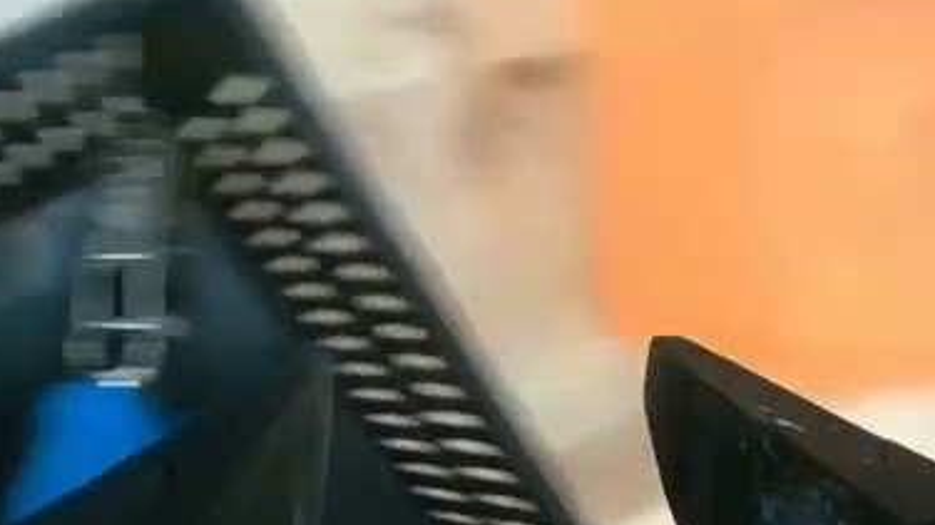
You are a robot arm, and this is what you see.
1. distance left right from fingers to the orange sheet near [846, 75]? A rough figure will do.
Right 14 cm
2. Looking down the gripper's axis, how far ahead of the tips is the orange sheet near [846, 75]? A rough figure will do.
18 cm
